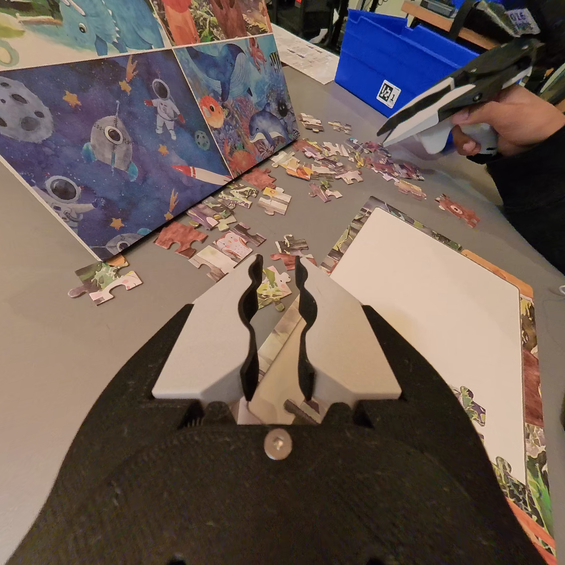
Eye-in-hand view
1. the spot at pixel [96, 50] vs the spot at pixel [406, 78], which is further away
The spot at pixel [406, 78].
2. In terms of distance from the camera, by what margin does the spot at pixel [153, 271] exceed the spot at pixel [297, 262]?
Approximately 2.1 inches.
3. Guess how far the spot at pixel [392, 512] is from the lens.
Approximately 1.6 inches.
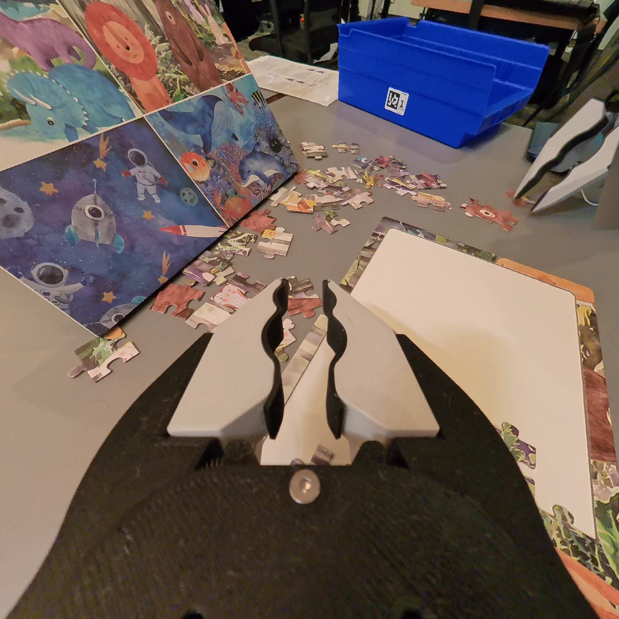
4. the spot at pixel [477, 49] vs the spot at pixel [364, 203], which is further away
The spot at pixel [477, 49].
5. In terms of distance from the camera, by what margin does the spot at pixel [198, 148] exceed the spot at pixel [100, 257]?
Approximately 2.3 inches.
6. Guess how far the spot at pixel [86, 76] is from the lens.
Approximately 7.6 inches.
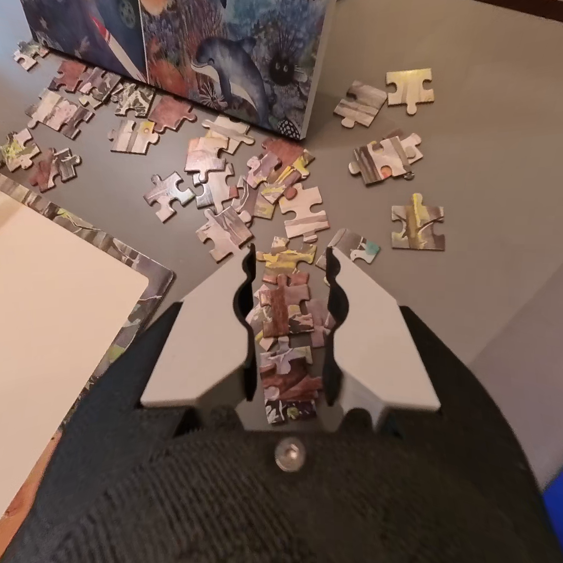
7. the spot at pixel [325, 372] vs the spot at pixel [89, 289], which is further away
The spot at pixel [89, 289].
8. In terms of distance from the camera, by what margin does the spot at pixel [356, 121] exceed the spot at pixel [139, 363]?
Approximately 4.9 inches.
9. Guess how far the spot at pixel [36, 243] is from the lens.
Approximately 8.8 inches.
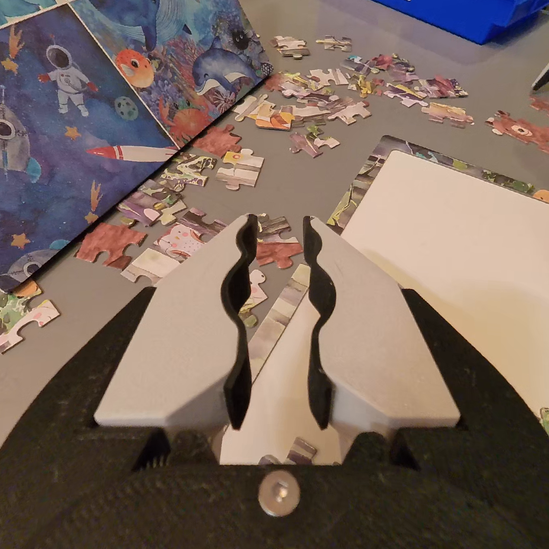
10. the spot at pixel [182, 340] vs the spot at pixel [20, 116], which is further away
The spot at pixel [20, 116].
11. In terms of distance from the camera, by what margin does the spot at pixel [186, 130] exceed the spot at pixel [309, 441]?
Approximately 4.2 inches.
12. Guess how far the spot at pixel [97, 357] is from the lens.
Approximately 3.1 inches.
